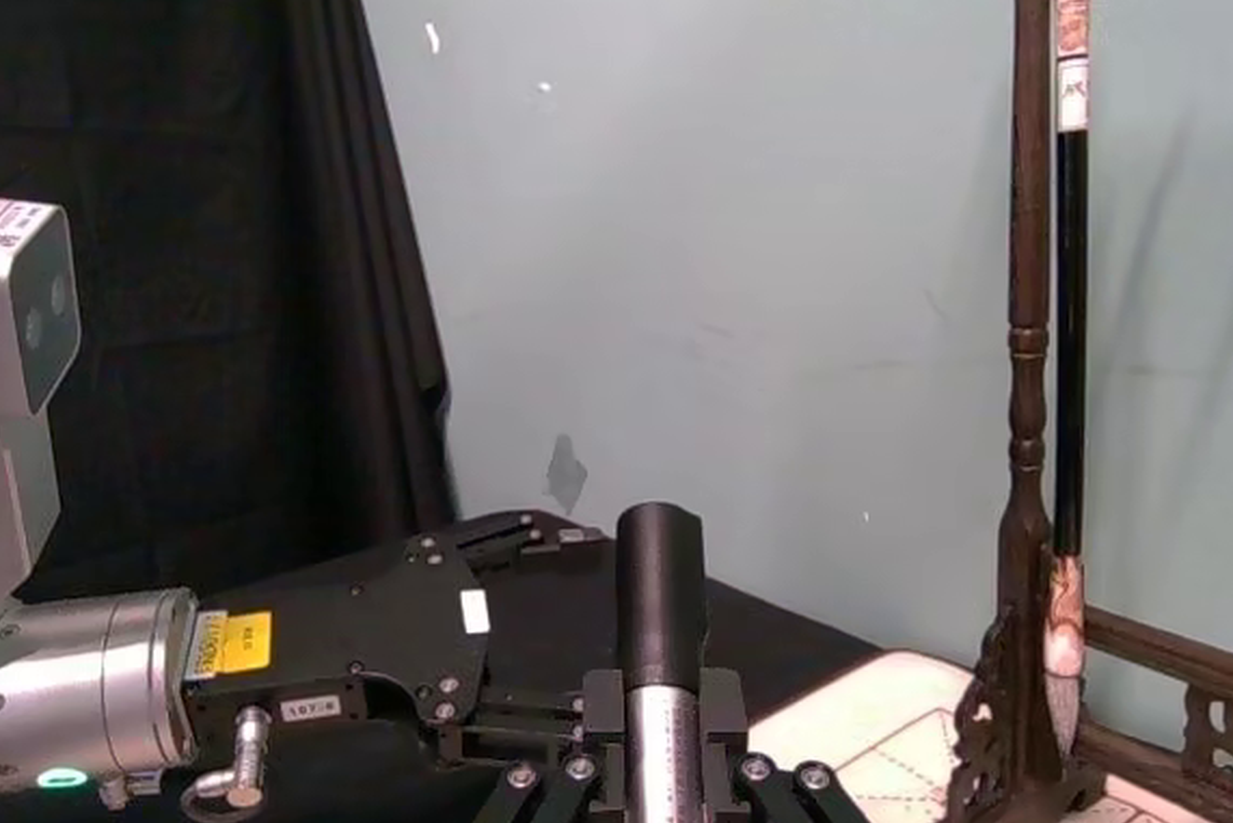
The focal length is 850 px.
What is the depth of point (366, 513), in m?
0.89
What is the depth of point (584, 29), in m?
0.60
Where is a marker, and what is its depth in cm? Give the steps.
Pixel: (661, 621)
Opposite edges: (623, 685), (699, 684)
Size in the image = sqrt((699 - 623)^2 + (685 - 684)^2) = 76 px
Actual size: about 1.4 cm
Depth = focal length * actual size / size in the image = 850 * 1.4 / 76 = 15.7 cm
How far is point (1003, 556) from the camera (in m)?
0.31
